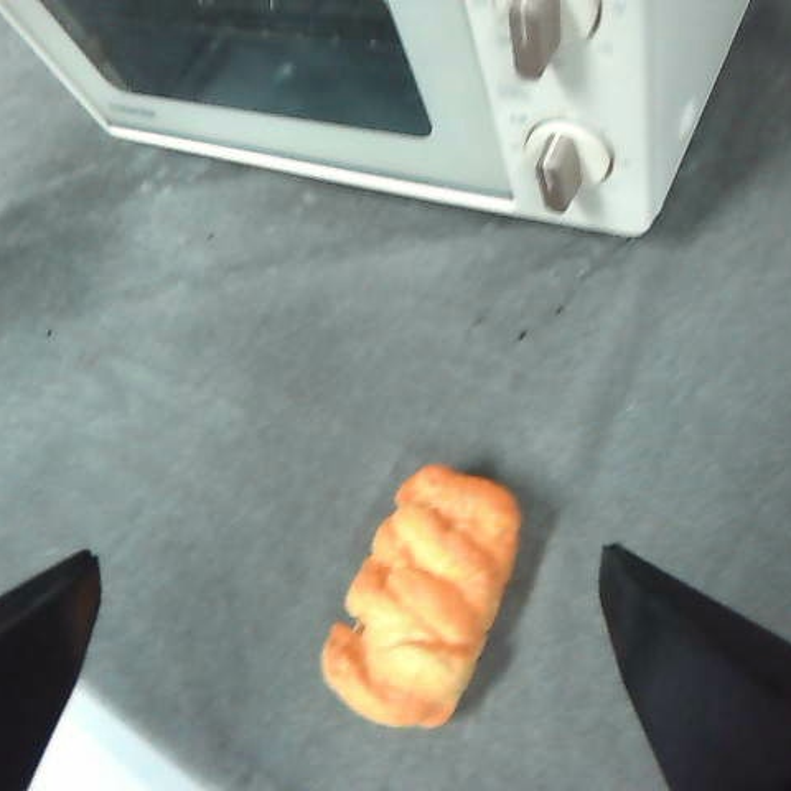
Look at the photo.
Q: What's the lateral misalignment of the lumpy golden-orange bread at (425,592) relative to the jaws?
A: From here, 3.0cm right.
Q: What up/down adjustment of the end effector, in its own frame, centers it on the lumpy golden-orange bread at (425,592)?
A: Shift 11.0cm down.
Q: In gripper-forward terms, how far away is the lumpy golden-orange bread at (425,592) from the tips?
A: Roughly 14.4cm.
